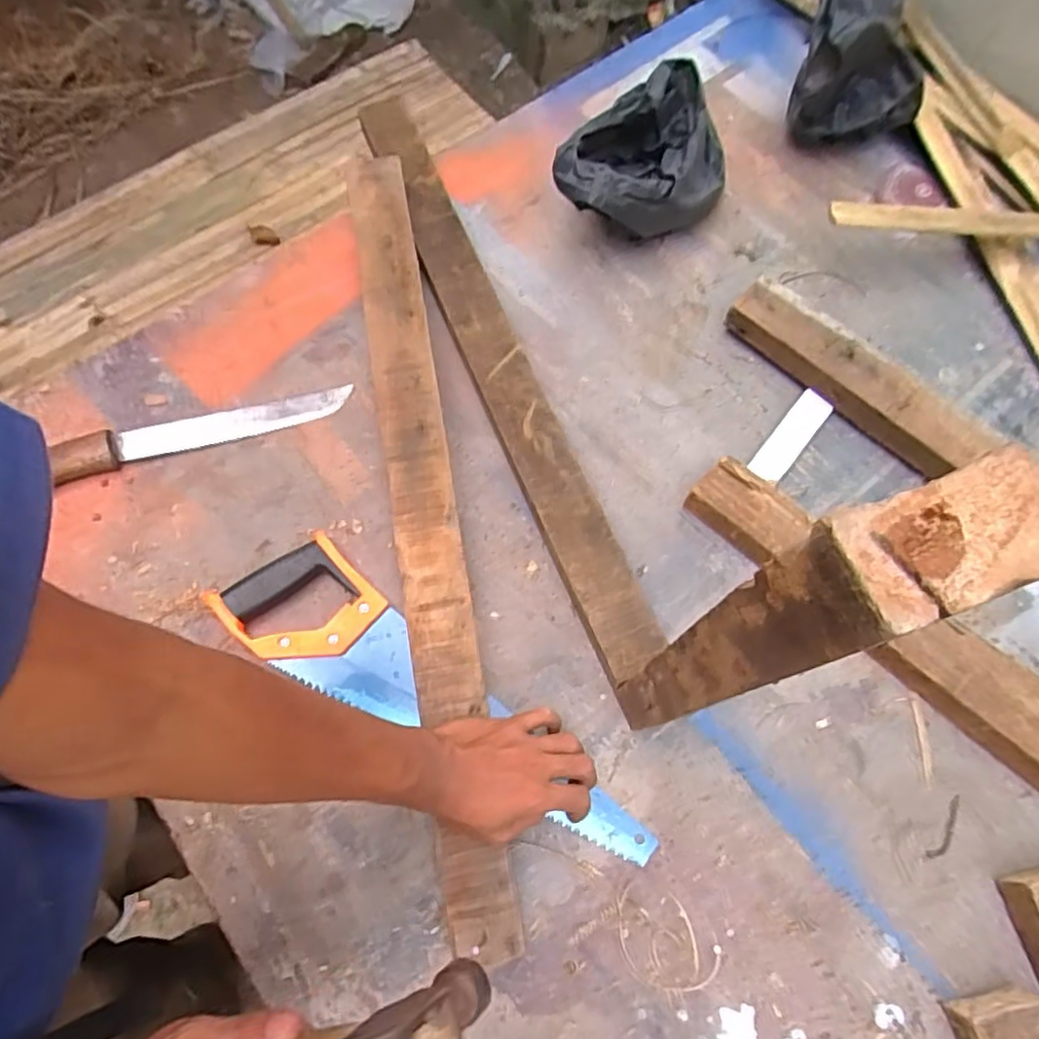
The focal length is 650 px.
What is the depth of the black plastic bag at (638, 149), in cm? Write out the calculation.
Edges: (558, 191), (700, 74)
Real size ≈ 20.2 cm
Apparent size = √((700 − 558)² + (191 − 74)²) = 184 px
Depth = focal length × real size ÷ apparent size = 650 × 20.2 ÷ 184 = 71.4 cm
